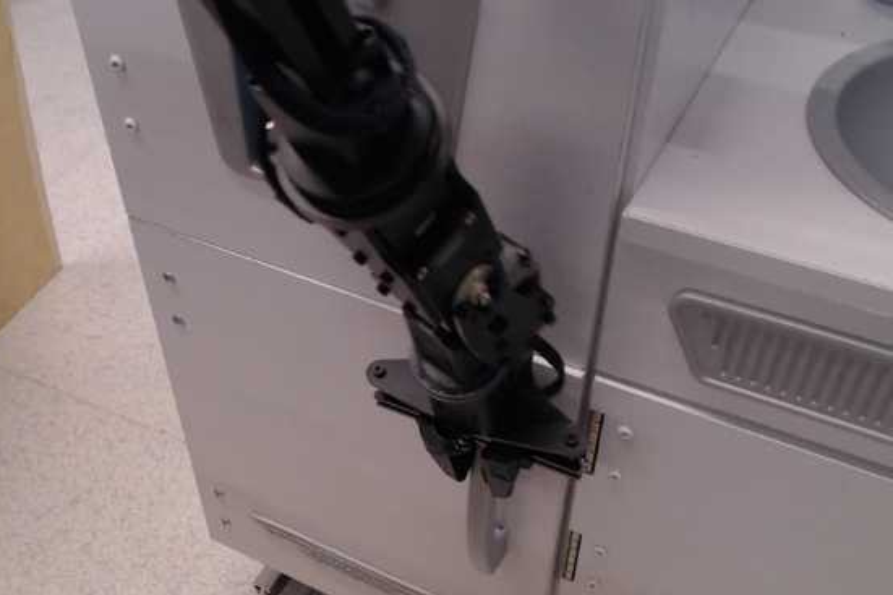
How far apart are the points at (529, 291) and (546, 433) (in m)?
0.075
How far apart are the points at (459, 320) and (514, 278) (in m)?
0.044
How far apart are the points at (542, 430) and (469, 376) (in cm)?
5.6
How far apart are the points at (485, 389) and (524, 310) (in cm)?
4.0
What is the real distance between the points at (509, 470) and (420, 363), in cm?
7.6
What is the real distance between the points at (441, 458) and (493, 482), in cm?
2.6
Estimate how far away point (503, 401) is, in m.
0.414
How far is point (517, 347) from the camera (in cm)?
36.6
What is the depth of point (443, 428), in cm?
44.1
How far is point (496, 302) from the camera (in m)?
0.332
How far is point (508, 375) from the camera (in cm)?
40.7
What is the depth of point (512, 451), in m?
0.425
